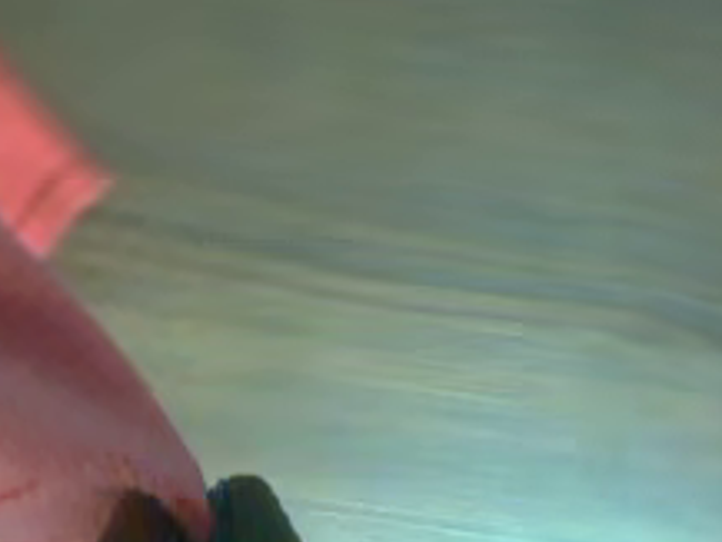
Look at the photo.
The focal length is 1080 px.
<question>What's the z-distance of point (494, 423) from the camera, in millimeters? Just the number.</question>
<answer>398</answer>
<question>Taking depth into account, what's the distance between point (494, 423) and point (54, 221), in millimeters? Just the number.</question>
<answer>169</answer>
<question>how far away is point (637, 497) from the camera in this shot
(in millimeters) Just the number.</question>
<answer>408</answer>
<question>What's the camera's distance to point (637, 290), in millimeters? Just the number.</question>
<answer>410</answer>
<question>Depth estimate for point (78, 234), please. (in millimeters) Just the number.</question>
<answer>368</answer>
